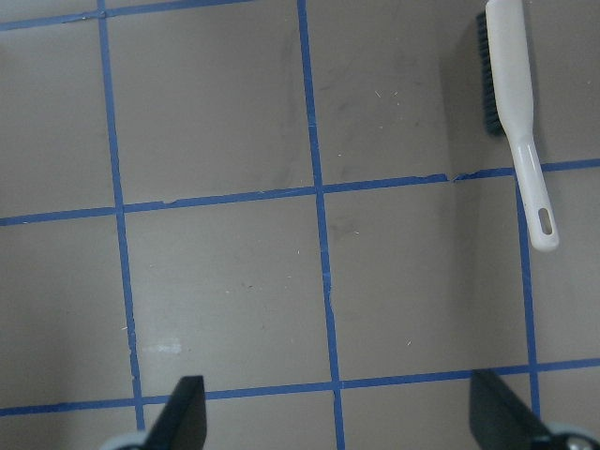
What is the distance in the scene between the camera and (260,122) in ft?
1.714

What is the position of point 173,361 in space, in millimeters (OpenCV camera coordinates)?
(-156, 165, 533)

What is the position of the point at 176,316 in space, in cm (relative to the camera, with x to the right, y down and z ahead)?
(-15.2, 11.0, 53.1)

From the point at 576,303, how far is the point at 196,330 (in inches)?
18.01

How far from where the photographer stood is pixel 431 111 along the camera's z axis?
0.516 meters

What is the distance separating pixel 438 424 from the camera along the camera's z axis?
526 mm

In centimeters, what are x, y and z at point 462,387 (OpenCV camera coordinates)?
(19.5, 19.4, 52.4)

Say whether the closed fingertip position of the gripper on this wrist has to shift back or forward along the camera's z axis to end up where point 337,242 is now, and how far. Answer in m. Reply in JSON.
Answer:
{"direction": "forward", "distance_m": 0.363}

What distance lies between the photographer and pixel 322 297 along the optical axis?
0.526 m

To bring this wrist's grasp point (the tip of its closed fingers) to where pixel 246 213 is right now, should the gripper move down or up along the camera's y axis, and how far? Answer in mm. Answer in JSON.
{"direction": "up", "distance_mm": 74}

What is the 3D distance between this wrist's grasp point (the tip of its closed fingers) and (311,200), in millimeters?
374

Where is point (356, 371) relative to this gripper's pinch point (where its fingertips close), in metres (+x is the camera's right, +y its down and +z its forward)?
(0.055, 0.118, 0.367)

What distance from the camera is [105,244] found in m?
0.531

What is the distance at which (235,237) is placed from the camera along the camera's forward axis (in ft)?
1.729

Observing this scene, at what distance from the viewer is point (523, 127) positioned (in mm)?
458

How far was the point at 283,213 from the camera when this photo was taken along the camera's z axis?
20.65 inches

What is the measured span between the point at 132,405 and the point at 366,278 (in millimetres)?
327

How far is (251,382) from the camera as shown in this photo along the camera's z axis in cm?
53.1

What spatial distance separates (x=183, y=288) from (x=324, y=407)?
225 mm

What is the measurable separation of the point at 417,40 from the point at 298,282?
32.0cm

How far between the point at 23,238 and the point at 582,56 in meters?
0.706

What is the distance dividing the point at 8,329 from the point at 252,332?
0.998 ft
